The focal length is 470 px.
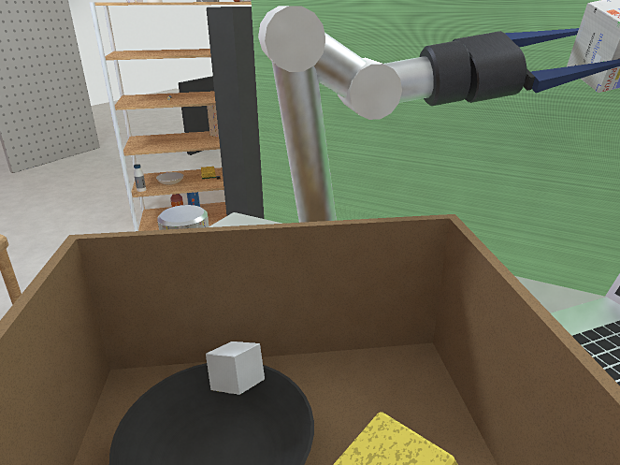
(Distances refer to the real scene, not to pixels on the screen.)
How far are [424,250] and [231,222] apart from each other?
0.480 metres

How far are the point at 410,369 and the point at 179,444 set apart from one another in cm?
25.8

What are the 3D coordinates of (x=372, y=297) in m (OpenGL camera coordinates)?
(0.071, -0.073, -0.527)

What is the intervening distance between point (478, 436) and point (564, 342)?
7.08 inches

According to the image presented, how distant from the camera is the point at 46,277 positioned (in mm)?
394

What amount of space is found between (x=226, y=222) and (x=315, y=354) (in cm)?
41.9

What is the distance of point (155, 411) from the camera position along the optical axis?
44.4 cm

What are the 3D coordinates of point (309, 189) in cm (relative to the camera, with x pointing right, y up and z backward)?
(-0.1, 4.9, -52.7)

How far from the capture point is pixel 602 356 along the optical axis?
0.527 meters

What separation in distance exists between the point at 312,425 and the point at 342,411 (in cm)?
7.5

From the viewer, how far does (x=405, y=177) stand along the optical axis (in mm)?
864

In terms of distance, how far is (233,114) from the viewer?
182.5cm

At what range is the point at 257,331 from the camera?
53.1 centimetres

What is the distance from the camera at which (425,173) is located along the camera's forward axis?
2.763 ft

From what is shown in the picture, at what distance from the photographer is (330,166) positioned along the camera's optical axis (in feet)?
3.058

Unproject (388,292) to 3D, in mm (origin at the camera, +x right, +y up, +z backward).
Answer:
(89, -68, -527)

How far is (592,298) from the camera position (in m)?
0.652
